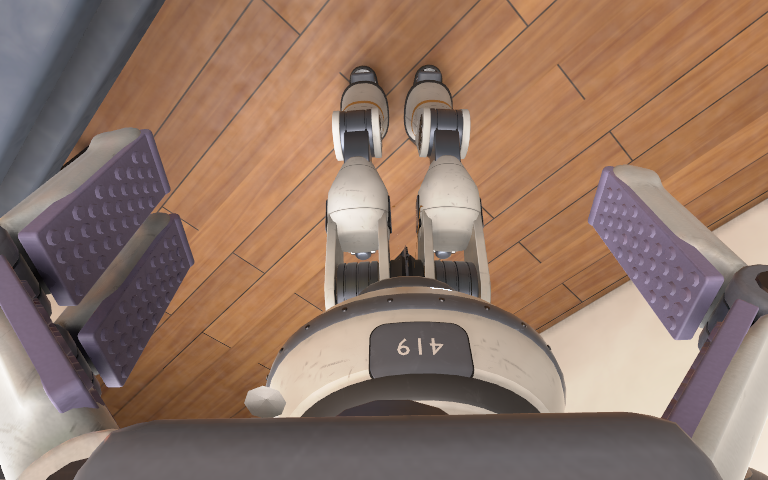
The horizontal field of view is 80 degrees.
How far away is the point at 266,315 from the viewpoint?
1.704m

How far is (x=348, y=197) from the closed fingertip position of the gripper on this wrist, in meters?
0.594

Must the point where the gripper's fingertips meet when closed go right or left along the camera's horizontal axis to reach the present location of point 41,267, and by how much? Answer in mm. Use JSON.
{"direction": "left", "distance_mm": 64}

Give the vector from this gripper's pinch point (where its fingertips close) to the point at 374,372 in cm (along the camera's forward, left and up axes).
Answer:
(26.6, 0.9, -12.8)

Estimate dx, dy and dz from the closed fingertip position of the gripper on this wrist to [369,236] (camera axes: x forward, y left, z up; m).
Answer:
(0.604, 0.024, -0.007)

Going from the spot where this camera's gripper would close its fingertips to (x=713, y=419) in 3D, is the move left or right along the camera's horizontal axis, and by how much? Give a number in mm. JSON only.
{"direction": "right", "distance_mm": 46}

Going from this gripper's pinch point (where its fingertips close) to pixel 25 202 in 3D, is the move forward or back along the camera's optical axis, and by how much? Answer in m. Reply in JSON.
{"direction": "back", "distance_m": 0.043}

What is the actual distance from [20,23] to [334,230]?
1.423 feet

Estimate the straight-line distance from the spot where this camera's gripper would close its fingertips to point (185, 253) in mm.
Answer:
63

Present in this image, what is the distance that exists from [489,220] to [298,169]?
0.617 m

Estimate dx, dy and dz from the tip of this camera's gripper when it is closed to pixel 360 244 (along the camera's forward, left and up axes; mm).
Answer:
(624, 39, -20)

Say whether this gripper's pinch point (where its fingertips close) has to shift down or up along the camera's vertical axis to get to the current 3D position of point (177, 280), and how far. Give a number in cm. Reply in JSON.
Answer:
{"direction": "down", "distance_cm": 2.4}

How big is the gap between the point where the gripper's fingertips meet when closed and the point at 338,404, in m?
0.307

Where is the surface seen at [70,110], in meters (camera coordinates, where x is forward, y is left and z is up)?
(0.513, 0.351, 0.145)

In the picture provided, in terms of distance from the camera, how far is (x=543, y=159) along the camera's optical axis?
52.63 inches

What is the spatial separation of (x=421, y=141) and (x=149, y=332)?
0.771m

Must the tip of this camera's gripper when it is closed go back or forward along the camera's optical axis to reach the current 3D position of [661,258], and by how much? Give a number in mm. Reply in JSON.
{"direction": "back", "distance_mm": 30}

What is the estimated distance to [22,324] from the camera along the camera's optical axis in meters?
0.063

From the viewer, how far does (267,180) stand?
1375mm

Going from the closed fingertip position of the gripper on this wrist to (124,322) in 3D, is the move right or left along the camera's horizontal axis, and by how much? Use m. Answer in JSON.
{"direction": "left", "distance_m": 0.061}
